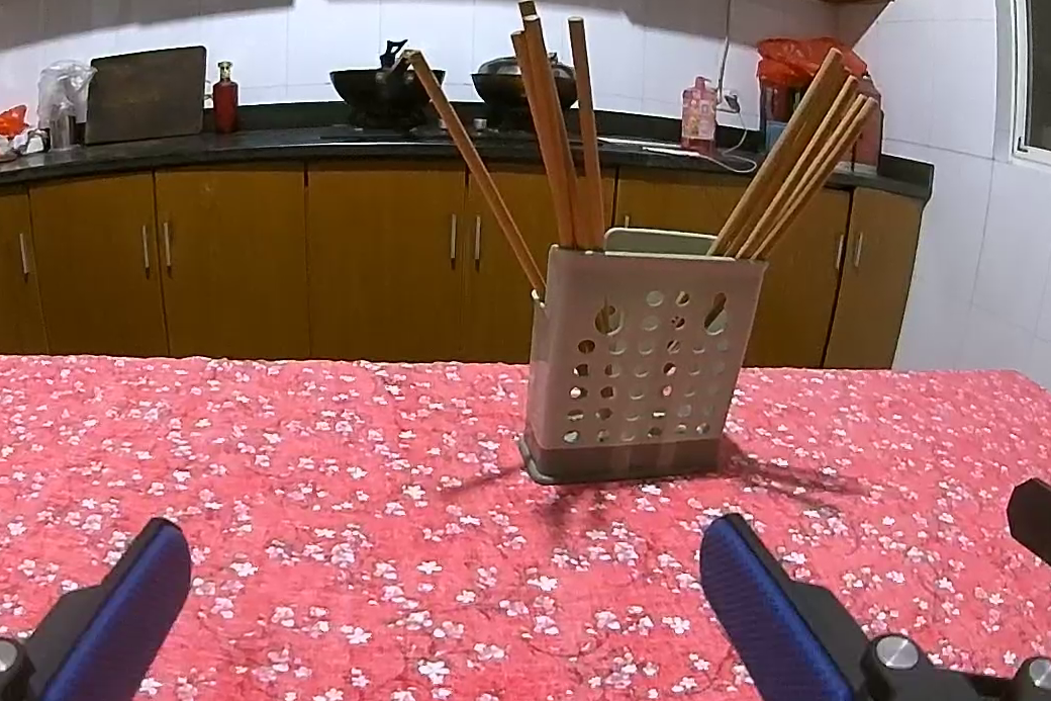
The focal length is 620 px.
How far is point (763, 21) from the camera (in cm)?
185.2
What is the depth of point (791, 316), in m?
1.662
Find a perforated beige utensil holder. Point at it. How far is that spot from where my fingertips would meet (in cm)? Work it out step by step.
Where the fingertips would meet: pixel (446, 515), depth ≈ 13.1 cm
Perforated beige utensil holder: pixel (643, 329), depth ≈ 33.4 cm
Forward = object depth - fingertip depth = 33.4 - 13.1 = 20.3 cm
Right of the fingertips ≈ 10.9 cm
Down from the fingertips ≈ -4.8 cm
Distance = √(forward² + right² + down²) = √(20.3² + 10.9² + (-4.8)²) = 23.5 cm
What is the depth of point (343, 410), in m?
0.443
